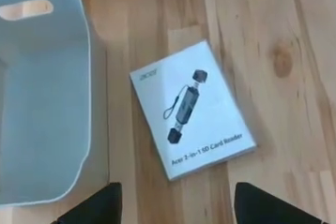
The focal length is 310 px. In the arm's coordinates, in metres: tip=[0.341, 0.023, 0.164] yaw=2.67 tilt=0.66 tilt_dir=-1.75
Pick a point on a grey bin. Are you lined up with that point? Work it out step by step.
Grey bin: pixel (5, 106)
Spot straight below the gripper: (212, 220)
Gap right in the picture ≈ -0.229 m
Gap up in the picture ≈ 0.130 m
Picture right, in the arm's axes = (cos(yaw), sin(yaw)) = (cos(2.67), sin(2.67)) = (-0.891, 0.454)
Picture up, in the arm's axes = (-sin(yaw), cos(yaw)) = (-0.454, -0.891)
Move = gap right × picture right + gap up × picture up = -0.229 × (-0.891, 0.454) + 0.130 × (-0.454, -0.891) = (0.145, -0.220) m
Goal = tip + move = (0.341, 0.023) + (0.145, -0.220) = (0.486, -0.197) m
Distance to move = √(0.145² + (-0.220)²) = 0.263 m
Lined up (within 0.02 m)? 0.263 ≥ 0.02, so no
